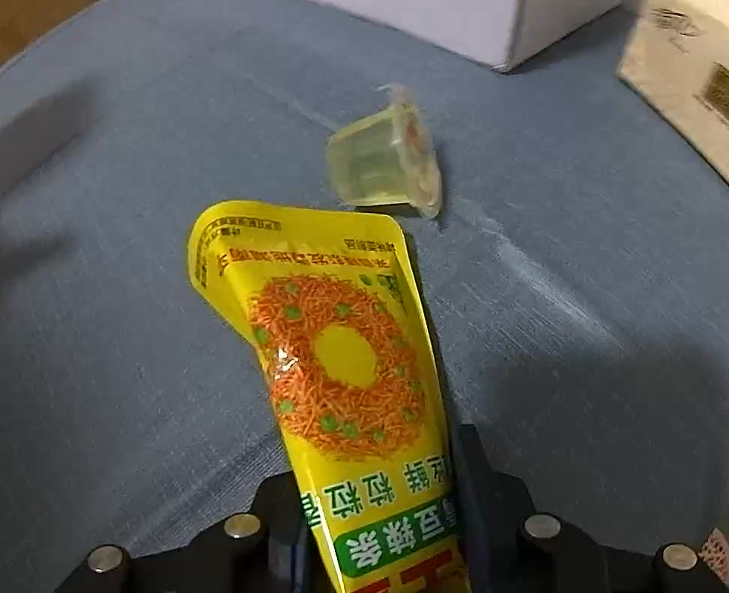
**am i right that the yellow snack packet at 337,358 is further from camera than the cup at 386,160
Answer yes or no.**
no

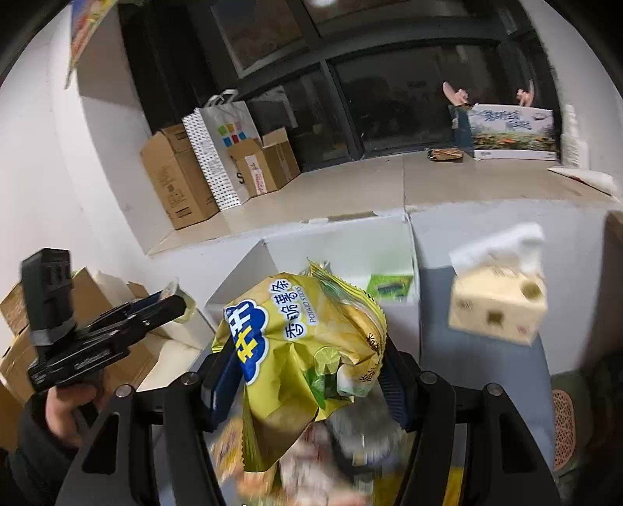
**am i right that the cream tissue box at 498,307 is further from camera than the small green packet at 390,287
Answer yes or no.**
no

